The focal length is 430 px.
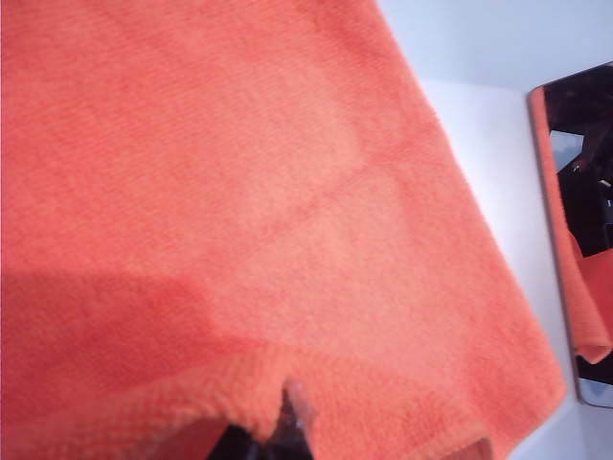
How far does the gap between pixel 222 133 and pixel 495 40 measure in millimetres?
197

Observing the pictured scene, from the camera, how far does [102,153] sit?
0.485ft

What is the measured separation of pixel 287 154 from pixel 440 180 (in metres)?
0.09

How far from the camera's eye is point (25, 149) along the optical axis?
138 mm

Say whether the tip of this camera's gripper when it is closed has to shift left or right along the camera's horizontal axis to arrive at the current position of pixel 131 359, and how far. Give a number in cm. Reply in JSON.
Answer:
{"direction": "left", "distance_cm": 4.8}

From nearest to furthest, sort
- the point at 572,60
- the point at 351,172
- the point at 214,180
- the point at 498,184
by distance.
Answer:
the point at 214,180 < the point at 351,172 < the point at 498,184 < the point at 572,60

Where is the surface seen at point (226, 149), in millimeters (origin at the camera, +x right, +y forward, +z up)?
(-34, 172, 31)

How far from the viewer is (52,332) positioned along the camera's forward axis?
0.433 feet

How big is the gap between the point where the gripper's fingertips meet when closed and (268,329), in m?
0.07

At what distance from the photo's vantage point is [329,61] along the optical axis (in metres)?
0.20

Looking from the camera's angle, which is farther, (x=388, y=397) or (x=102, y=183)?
(x=388, y=397)

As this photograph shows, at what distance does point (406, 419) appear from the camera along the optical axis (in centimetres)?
17.7

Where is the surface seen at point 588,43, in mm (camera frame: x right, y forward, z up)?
(211, 333, 141)

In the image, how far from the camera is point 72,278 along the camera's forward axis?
0.14 metres

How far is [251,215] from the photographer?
0.563 feet

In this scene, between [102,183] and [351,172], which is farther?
[351,172]

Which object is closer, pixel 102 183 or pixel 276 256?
pixel 102 183

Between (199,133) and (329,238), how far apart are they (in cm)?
6.8

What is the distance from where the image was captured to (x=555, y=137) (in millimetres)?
264

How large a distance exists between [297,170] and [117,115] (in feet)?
0.23

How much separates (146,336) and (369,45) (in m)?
0.17

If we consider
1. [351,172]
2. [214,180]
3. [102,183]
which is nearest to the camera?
[102,183]

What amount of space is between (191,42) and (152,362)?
0.12 meters

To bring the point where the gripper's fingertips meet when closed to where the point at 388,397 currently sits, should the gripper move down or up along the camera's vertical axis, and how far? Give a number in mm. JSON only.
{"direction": "down", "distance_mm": 32}

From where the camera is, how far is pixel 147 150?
0.15 meters

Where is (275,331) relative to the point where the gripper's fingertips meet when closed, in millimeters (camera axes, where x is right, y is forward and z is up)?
(-5, 72, -2)

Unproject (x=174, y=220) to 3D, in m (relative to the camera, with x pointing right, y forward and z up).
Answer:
(-0.049, 0.155, 0.003)
